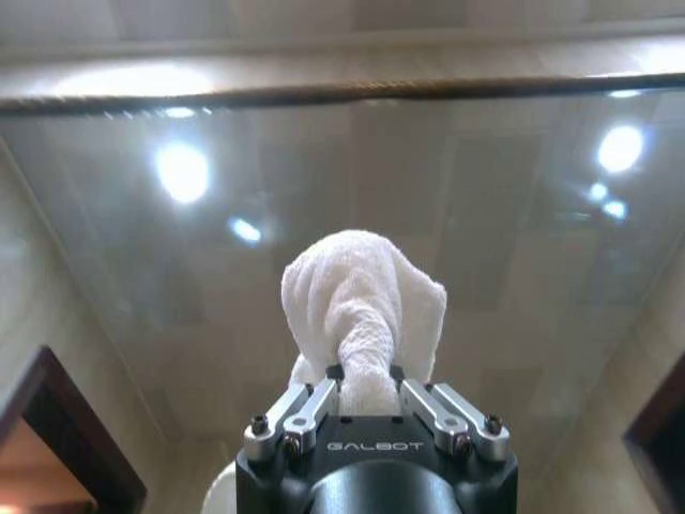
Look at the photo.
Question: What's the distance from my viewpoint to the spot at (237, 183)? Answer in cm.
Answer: 105.4 centimetres

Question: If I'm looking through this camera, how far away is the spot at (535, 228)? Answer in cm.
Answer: 117.4 centimetres

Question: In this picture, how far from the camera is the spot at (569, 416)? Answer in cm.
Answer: 174.1 centimetres

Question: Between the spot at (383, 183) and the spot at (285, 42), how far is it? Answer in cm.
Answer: 40.6 centimetres

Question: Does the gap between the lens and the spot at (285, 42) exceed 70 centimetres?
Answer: yes

